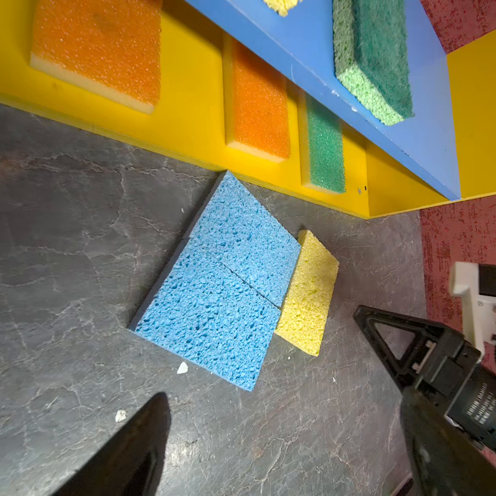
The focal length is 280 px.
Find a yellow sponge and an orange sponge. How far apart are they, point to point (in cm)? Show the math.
Yellow sponge: pixel (306, 304), depth: about 32.3 cm
Orange sponge: pixel (94, 38), depth: about 17.4 cm
Gap in the image plane: about 23.3 cm
Depth gap = 32.3 - 17.4 = 14.9 cm
Distance = sqrt(gap in the image plane^2 + depth gap^2) = sqrt(23.3^2 + 14.9^2) = 27.7 cm
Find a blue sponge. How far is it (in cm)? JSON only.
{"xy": [237, 231], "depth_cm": 26.2}
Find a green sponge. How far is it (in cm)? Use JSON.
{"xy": [323, 174], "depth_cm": 34.5}
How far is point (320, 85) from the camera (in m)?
0.156
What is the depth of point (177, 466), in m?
0.215
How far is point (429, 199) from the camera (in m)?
0.401
